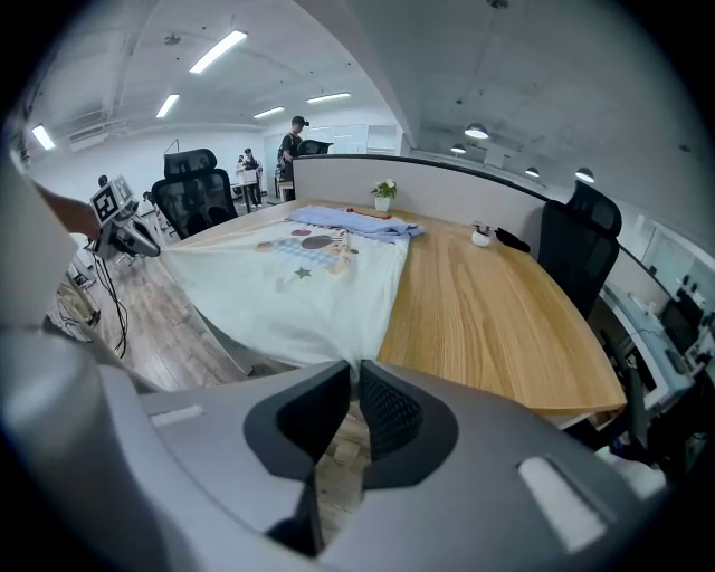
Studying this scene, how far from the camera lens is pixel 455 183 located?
2.102 feet

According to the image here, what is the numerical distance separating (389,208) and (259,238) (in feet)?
2.101

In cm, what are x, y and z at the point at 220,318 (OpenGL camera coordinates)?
(-16.4, -4.7, -16.7)

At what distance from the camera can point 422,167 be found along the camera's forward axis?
2.143 feet

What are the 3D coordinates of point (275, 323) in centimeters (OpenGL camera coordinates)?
(-8.9, -4.7, -16.8)

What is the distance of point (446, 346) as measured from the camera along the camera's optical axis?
0.612 ft

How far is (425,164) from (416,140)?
579.9 cm

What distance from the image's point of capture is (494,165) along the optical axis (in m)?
4.051

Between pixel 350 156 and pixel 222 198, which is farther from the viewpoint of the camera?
pixel 222 198

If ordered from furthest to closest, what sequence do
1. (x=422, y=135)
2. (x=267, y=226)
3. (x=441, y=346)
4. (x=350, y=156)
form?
(x=422, y=135), (x=350, y=156), (x=267, y=226), (x=441, y=346)

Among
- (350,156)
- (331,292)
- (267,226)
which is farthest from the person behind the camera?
(350,156)

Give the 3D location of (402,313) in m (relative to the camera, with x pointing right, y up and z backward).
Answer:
(0.063, -0.048, -0.232)

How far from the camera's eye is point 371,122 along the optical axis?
148.21 inches

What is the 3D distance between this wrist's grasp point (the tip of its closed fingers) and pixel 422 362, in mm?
108

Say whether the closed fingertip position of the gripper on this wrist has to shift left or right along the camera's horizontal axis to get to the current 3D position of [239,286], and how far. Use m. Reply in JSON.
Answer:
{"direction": "left", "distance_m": 0.170}

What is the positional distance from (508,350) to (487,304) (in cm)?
9.7

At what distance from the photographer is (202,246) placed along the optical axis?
0.358m

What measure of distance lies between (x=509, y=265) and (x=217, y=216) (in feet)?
4.752

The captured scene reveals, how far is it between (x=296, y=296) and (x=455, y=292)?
0.262 metres

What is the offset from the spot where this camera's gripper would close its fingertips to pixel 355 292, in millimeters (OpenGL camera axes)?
(4, 36, -122)

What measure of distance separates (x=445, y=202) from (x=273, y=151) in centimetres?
614.3

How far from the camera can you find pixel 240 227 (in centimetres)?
50.5

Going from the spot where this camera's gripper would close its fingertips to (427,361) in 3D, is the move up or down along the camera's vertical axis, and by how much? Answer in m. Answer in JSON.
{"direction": "down", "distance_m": 0.039}

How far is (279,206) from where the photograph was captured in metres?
0.774

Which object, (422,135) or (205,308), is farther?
(422,135)

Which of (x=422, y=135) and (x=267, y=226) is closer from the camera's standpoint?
(x=267, y=226)

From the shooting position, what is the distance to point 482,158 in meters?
4.139
